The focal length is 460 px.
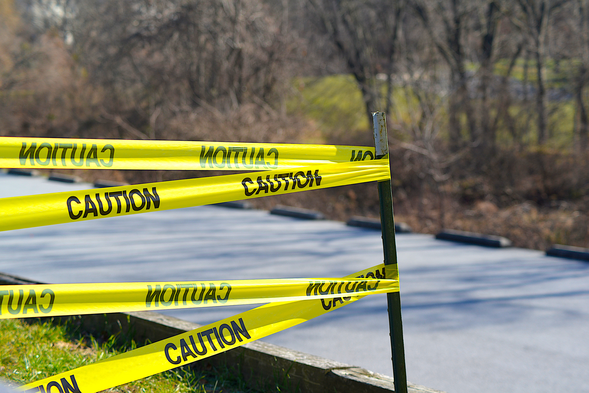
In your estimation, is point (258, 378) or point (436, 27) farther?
point (436, 27)

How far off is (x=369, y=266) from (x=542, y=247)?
11.2ft

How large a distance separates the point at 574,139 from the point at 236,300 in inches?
569

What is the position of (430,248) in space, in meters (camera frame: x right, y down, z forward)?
(2.03, 0.78, 6.88)

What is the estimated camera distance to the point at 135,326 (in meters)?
3.43

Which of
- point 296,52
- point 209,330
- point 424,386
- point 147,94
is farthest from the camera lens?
point 147,94

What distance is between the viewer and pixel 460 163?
1380cm

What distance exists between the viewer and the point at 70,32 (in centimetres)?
3278

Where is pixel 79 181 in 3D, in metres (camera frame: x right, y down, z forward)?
(-6.24, -0.44, 13.37)

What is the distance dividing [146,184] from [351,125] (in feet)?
57.9

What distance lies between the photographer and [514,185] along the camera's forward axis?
1329 centimetres

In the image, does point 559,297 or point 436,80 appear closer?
point 559,297

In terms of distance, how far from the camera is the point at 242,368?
296cm

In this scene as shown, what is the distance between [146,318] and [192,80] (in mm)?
15189

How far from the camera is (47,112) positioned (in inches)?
828

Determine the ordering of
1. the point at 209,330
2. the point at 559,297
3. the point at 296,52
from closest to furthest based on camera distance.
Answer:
the point at 209,330, the point at 559,297, the point at 296,52

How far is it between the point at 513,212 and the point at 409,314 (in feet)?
24.5

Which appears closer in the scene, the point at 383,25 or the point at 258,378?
the point at 258,378

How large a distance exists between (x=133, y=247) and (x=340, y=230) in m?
3.47

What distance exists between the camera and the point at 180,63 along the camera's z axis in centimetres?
1764

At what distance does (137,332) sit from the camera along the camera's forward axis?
11.2 ft

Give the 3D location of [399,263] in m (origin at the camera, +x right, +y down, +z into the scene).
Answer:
(1.41, 0.91, 6.18)

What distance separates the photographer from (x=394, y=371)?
8.30 feet
